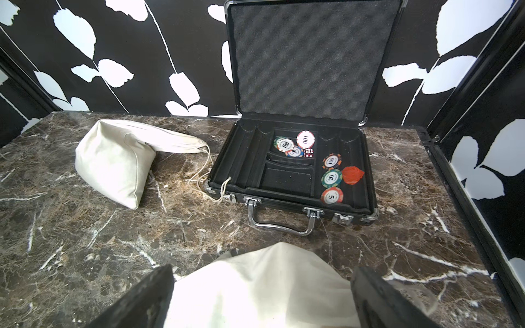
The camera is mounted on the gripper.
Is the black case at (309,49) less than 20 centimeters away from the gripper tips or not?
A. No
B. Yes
A
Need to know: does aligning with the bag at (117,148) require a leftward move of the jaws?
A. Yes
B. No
A
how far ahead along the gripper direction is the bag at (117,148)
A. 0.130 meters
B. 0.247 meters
B
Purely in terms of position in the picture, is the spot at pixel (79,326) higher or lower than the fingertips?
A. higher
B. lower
B
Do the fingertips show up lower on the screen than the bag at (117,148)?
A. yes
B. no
A
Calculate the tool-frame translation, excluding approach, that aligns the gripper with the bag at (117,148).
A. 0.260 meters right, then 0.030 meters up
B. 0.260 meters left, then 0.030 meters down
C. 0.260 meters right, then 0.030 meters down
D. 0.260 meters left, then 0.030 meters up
B
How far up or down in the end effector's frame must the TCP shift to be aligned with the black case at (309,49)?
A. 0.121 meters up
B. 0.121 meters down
A
